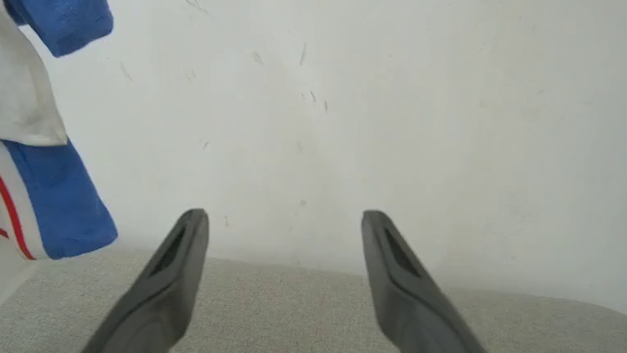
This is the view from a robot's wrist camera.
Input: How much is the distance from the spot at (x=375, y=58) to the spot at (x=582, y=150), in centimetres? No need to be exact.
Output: Close to 29 centimetres.
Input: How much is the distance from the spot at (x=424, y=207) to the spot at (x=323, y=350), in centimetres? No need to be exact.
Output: Close to 28 centimetres.
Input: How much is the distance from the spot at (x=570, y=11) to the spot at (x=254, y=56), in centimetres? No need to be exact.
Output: Close to 39 centimetres.
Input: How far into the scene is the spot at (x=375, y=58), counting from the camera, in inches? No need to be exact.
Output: The spot at (x=375, y=58) sits about 21 inches away.
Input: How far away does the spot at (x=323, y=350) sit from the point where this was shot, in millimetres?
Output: The camera is 385 millimetres from the spot at (x=323, y=350).
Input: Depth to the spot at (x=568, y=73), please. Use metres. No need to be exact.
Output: I'd say 0.51 metres.
